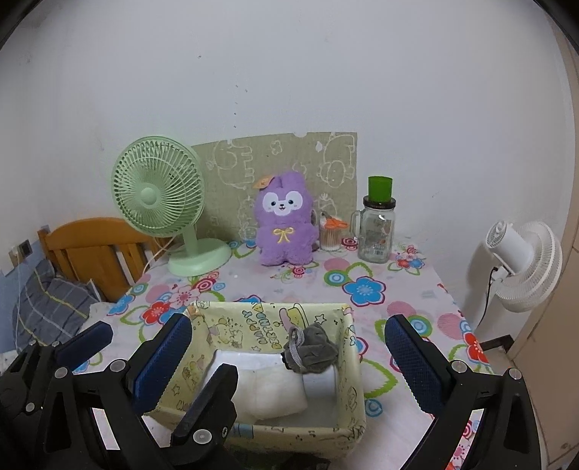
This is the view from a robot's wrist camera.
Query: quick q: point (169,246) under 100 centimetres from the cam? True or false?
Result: true
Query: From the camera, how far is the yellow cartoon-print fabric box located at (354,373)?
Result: about 17.0 centimetres
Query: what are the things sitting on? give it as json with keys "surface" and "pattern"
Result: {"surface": "table", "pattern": "colorful flowers on white"}
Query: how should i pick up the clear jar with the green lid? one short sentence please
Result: grip it firmly around the body or by its handle and keep it upright, since it may be breakable.
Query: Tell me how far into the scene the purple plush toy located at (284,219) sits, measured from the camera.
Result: about 51.0 centimetres
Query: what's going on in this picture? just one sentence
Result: a black gripper reaches toward a table with an open patterned box on it, and behind the box are a green fan, a purple plush toy and a clear jar with a green lid.
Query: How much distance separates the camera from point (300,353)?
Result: about 23.3 centimetres
